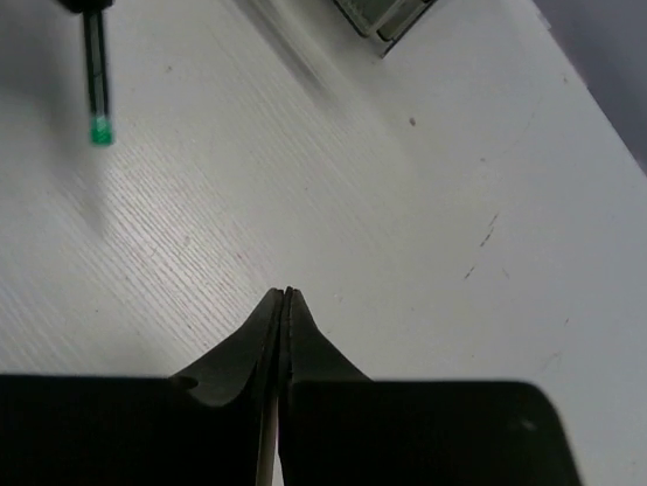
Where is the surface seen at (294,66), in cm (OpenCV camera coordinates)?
(-2.1, -12.8, 33.2)

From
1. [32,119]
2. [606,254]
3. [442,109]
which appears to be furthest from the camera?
[606,254]

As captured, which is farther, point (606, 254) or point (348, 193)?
point (606, 254)

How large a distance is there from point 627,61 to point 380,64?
27.4 cm

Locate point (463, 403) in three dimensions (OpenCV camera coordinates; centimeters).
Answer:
(1.0, 1.2, 3.3)

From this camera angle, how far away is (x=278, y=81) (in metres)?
0.323

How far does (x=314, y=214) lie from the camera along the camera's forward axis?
1.029 ft

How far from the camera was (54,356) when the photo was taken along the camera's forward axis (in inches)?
9.07

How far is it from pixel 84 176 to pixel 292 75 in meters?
0.159

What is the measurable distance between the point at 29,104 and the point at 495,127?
35.5 cm

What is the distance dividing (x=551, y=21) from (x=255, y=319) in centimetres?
50.5

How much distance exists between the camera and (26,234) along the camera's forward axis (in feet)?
0.776

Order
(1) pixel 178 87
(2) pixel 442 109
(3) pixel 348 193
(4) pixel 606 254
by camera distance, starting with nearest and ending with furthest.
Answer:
1. (1) pixel 178 87
2. (3) pixel 348 193
3. (2) pixel 442 109
4. (4) pixel 606 254

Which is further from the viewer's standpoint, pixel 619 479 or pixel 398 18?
pixel 619 479

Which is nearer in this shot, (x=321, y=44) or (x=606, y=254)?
(x=321, y=44)

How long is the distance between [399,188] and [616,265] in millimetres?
246

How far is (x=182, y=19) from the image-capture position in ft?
0.989

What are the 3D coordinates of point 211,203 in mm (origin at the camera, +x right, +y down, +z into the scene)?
(-70, -24, 284)

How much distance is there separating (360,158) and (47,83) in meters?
0.206

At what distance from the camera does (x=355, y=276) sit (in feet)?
1.042

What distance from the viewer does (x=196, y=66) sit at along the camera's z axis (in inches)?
11.77

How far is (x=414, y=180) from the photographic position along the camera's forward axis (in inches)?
14.05

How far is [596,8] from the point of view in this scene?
1.480 ft
